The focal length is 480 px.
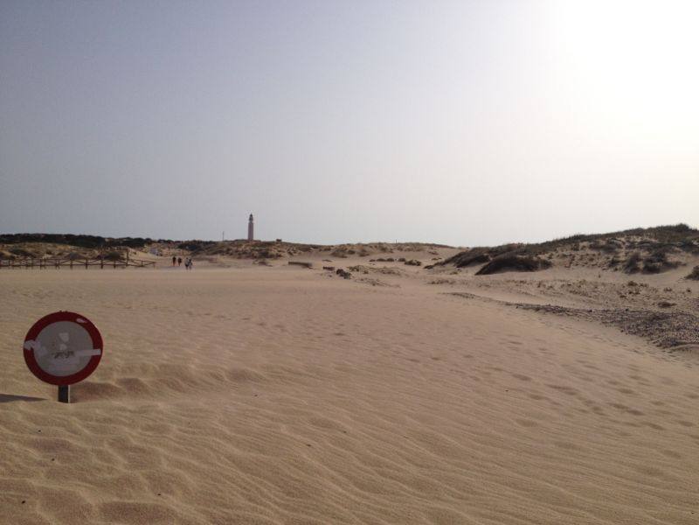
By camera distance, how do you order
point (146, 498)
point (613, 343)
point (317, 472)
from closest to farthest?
point (146, 498) < point (317, 472) < point (613, 343)

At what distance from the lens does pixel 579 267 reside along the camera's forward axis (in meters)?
28.2

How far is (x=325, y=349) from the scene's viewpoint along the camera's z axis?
904 cm

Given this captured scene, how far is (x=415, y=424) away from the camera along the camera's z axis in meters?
5.27

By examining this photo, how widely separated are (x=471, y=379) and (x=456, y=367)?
681 mm

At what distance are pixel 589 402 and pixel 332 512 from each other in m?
4.81

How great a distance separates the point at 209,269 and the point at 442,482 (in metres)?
38.3

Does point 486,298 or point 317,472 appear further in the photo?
point 486,298

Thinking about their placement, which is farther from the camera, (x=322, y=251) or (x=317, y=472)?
(x=322, y=251)

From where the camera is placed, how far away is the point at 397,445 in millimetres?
4633

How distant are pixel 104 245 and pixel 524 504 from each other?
77815mm

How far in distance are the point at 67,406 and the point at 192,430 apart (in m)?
1.49

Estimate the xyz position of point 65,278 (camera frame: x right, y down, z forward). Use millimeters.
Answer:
(-14882, 848, 25375)

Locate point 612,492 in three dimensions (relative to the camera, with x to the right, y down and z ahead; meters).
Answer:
(2.15, 1.88, 3.96)

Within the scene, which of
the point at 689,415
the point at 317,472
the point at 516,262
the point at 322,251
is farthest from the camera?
the point at 322,251

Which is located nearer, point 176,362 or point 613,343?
point 176,362

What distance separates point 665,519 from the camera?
11.8 ft

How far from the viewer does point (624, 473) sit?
4.36 meters

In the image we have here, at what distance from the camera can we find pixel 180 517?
120 inches

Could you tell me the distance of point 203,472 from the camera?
369cm

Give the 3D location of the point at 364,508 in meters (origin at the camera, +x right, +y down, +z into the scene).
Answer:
(0.11, 1.74, 3.41)

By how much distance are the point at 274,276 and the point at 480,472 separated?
27.5 metres

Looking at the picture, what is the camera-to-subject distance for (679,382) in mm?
8023
